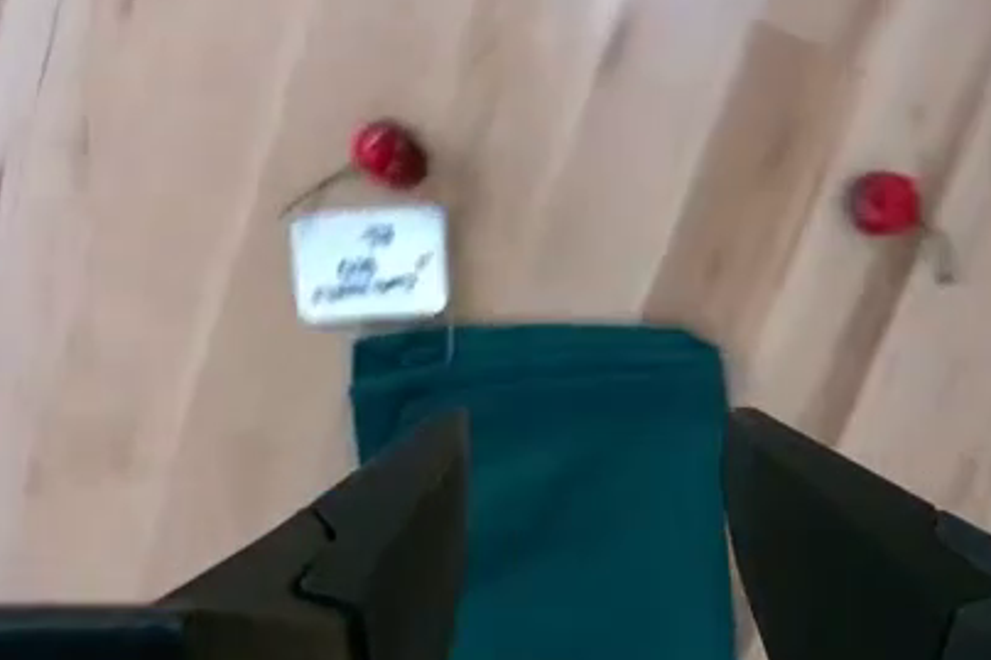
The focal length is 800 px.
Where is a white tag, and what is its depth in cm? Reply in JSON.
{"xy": [371, 276], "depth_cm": 26.4}
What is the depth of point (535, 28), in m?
0.26
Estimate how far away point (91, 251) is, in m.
0.26
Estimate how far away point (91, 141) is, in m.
0.25
